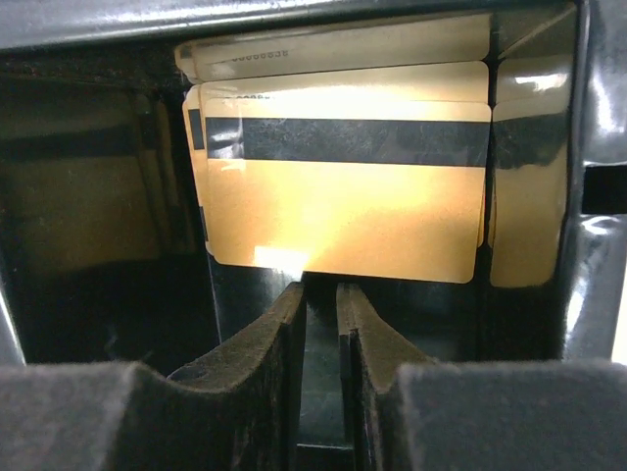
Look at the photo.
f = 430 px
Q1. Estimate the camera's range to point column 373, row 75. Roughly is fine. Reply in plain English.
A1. The depth of point column 373, row 75 is 12 centimeters.

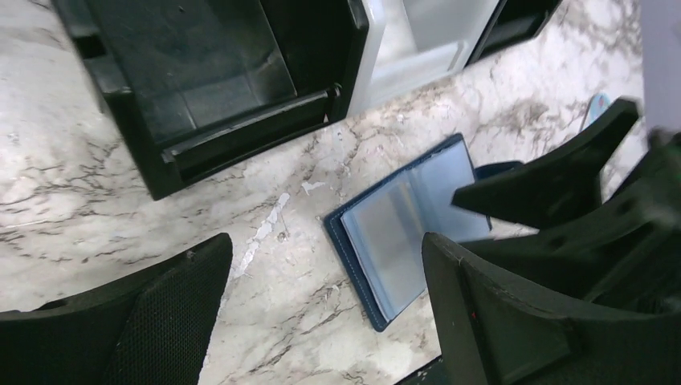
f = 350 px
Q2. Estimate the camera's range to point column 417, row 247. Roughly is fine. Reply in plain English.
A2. The depth of point column 417, row 247 is 28 centimeters.

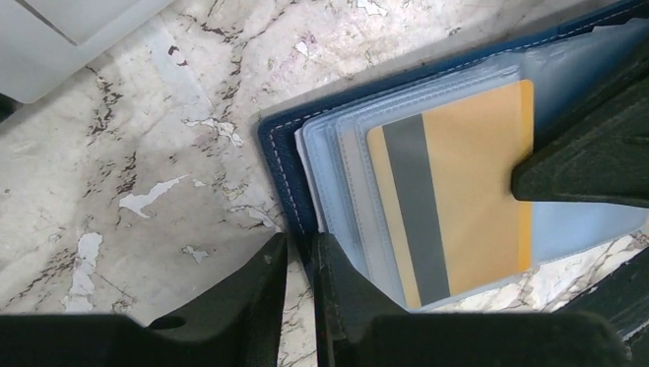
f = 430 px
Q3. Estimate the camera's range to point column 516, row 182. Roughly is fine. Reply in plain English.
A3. The depth of point column 516, row 182 is 15 centimeters.

